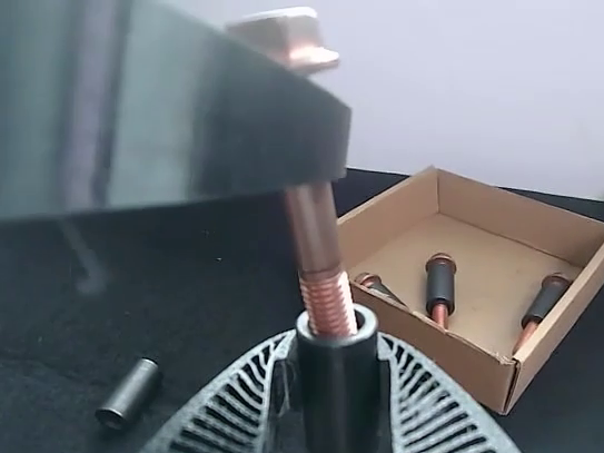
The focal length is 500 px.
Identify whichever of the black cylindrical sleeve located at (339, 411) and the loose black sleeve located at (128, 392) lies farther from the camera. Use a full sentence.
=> Given the black cylindrical sleeve located at (339, 411) and the loose black sleeve located at (128, 392), the farther one from the lens is the loose black sleeve.
